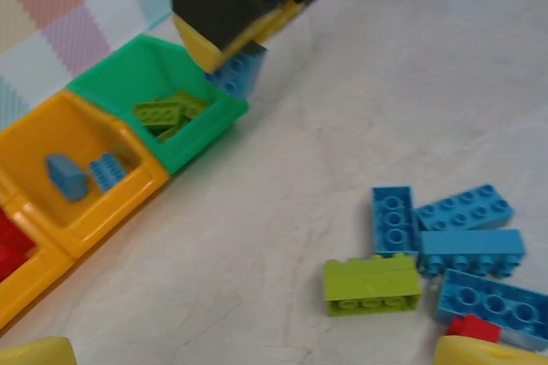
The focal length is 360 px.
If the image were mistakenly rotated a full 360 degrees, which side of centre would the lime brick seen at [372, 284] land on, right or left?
Right
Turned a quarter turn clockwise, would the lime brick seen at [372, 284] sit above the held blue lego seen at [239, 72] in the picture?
No
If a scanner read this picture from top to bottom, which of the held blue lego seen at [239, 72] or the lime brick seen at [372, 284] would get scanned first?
The held blue lego
